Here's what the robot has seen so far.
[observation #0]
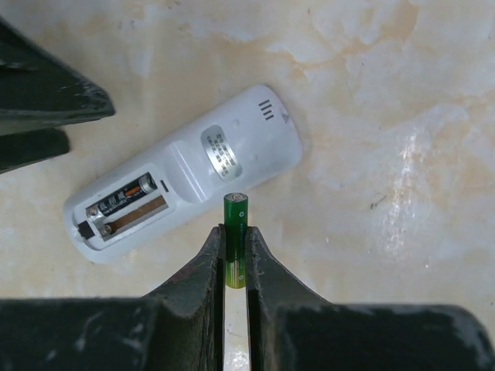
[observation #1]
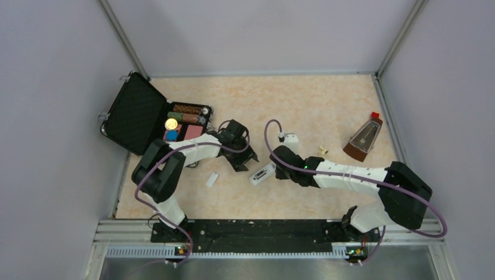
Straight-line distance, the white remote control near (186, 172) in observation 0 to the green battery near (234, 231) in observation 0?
4.9 cm.

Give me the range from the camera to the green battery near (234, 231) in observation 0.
13.7 cm.

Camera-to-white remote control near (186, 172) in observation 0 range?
17.0 cm.

